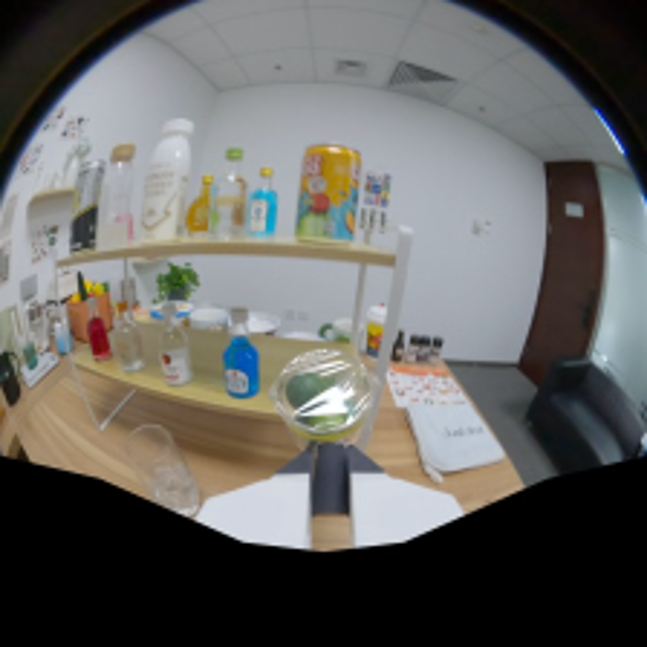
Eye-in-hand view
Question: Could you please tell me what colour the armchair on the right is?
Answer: The armchair is black.

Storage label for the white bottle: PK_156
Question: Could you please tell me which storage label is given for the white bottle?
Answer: PK_156

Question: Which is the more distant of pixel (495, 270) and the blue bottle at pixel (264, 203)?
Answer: pixel (495, 270)

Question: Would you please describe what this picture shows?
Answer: A gripper reaches over a table where a two-level rack holds various bottles and a can, with a plastic-wrapped bowl nearby and a door and a chair in the background.

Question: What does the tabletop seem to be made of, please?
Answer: Wood

